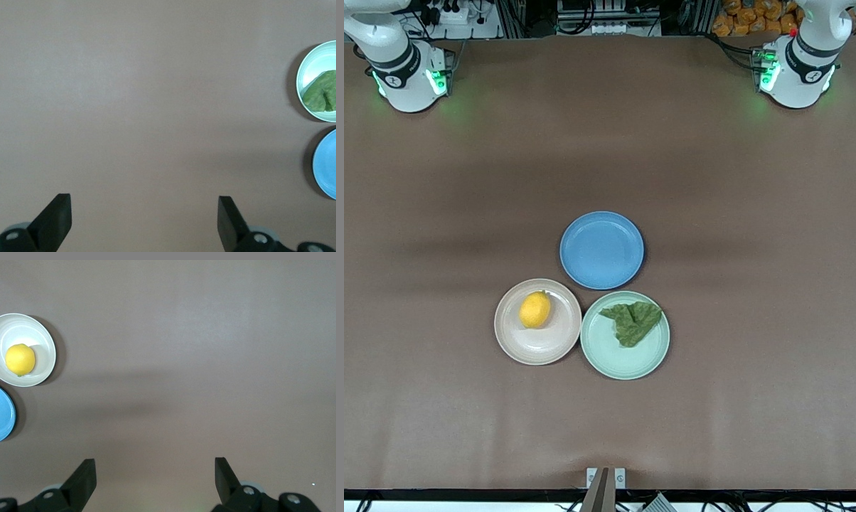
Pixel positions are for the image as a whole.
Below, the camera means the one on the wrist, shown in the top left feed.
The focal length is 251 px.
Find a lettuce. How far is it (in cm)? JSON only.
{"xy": [326, 92], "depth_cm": 60.7}
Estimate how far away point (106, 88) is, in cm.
63.6
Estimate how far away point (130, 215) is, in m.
0.653
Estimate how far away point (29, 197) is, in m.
0.654
